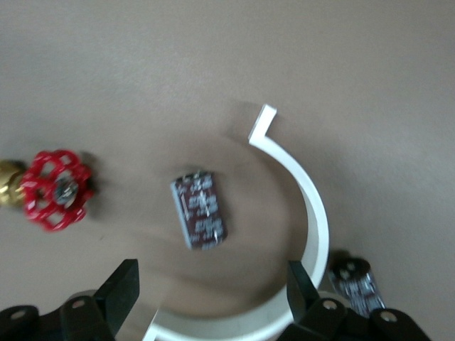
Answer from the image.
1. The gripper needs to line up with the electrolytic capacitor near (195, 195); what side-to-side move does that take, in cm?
left: 1.2 cm
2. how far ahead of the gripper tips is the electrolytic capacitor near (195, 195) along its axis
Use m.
roughly 0.017 m
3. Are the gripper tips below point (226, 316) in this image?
no
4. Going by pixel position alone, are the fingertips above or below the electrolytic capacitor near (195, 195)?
below
